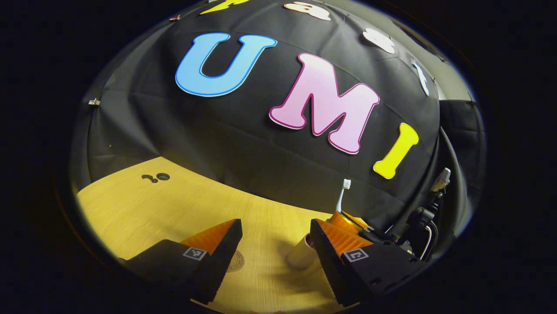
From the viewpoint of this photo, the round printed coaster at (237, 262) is 8.3 inches away.
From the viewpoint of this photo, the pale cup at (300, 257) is 9.3 inches away.
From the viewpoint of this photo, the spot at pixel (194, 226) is 10.3 inches away.
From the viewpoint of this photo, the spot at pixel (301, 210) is 22.5 inches away.
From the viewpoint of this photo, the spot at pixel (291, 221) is 18.4 inches away.
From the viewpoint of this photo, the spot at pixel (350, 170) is 19.7 inches away.
